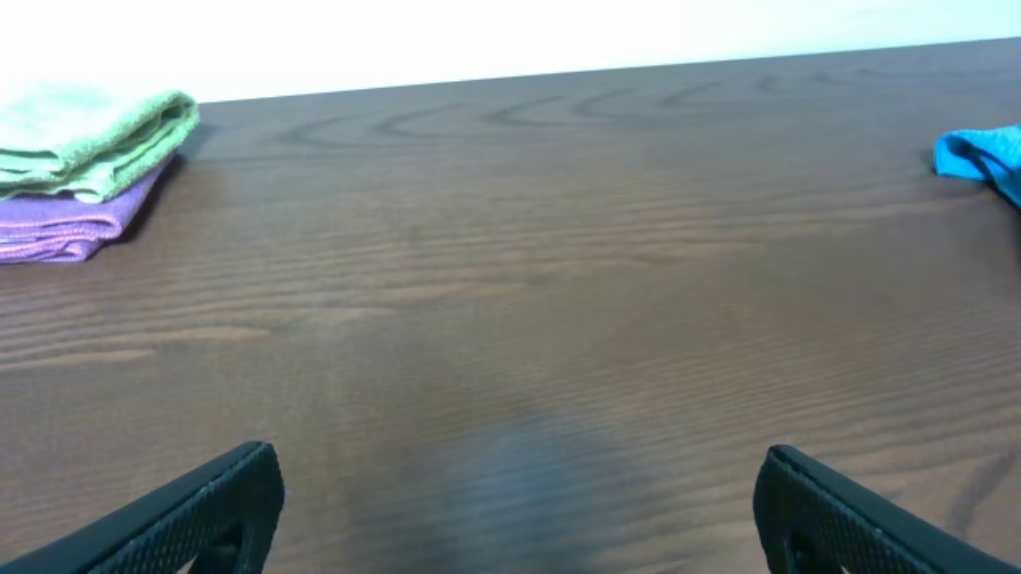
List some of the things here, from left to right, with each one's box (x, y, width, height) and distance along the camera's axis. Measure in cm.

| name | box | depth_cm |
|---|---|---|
| green cloth | [0, 85, 199, 117] | 34.4 |
| purple cloth | [0, 156, 172, 109] | 33.8 |
| blue cloth | [935, 126, 86, 81] | 45.2 |

